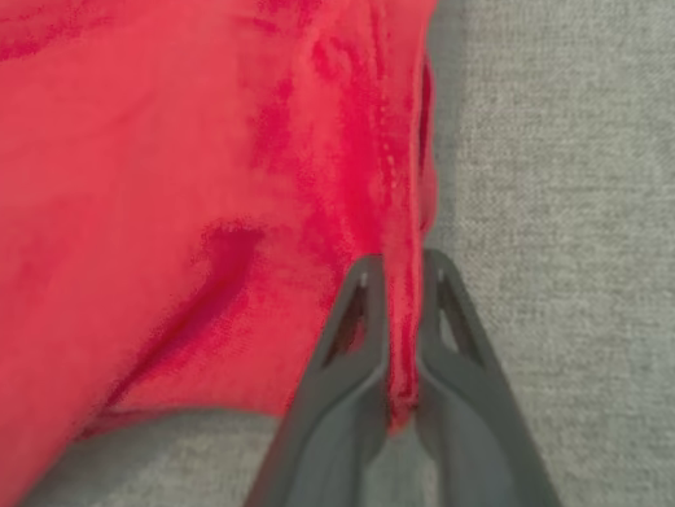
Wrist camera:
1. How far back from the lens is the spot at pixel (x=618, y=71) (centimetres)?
12.8
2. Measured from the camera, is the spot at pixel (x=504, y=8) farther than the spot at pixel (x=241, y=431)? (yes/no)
Yes
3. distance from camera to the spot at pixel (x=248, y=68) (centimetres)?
12.9
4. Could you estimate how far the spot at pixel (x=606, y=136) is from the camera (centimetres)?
12.3
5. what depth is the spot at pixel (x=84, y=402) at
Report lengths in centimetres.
11.7
